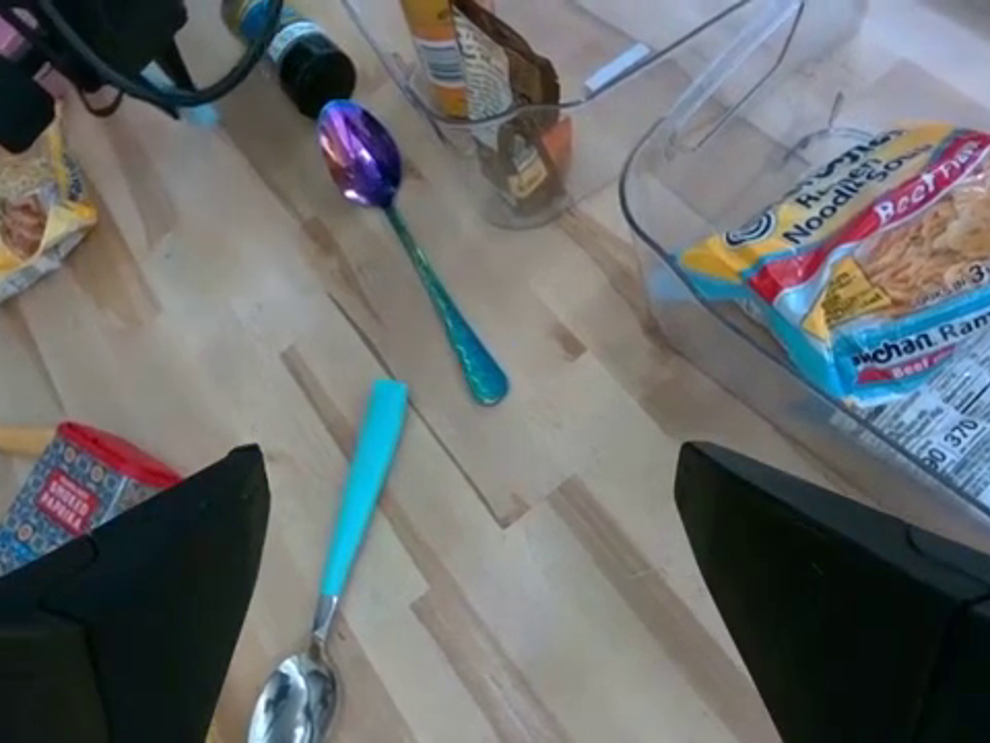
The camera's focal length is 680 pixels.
If I'm facing the camera, should I look to my right or left of the teal-handled spoon at (361, 155) to find the ramen noodle packet at (916, 244)?
Answer: left
Which way should a wrist camera swing, left or right, to re-center its view from the ramen noodle packet at (916, 244) to the teal-handled spoon at (361, 155)?
Answer: left
If the camera fired its flash, would the ramen noodle packet at (916, 244) catch less of that light than the teal-handled spoon at (361, 155)?
Answer: no
